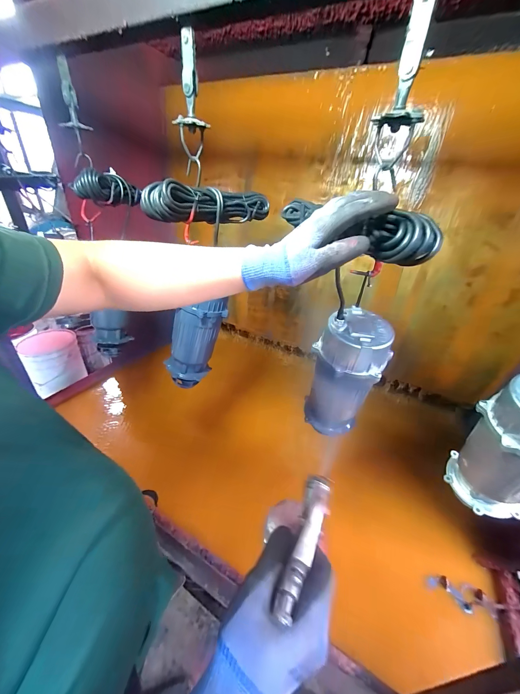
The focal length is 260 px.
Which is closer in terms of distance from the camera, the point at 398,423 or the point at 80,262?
the point at 80,262

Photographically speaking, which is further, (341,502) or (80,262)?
(341,502)

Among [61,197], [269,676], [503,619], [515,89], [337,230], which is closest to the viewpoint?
[269,676]

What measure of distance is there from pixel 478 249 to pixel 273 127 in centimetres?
96.4

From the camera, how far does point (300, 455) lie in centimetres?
122.3

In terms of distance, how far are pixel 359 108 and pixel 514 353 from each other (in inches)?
44.49

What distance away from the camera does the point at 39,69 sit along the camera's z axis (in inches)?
28.95

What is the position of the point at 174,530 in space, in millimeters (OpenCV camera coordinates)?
(-293, 628, 899)

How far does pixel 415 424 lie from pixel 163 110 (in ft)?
6.490

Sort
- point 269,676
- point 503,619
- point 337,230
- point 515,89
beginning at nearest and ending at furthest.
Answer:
point 269,676, point 337,230, point 503,619, point 515,89

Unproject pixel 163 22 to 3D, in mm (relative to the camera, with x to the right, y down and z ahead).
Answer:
(-172, -581, 470)

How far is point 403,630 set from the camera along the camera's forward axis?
2.538 feet

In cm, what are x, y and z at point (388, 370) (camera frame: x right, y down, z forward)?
(69.1, 12.8, 140.3)

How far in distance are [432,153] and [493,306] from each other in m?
0.616

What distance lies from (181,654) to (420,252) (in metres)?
1.459

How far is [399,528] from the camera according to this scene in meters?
0.977

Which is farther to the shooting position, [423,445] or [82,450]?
[423,445]

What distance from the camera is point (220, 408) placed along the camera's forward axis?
4.499 ft

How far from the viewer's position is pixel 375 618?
80.4 cm

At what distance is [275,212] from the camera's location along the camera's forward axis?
1.356 meters

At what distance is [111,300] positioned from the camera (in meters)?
0.386

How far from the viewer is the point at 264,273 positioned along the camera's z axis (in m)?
0.353

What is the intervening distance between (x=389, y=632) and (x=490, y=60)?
176.2 centimetres
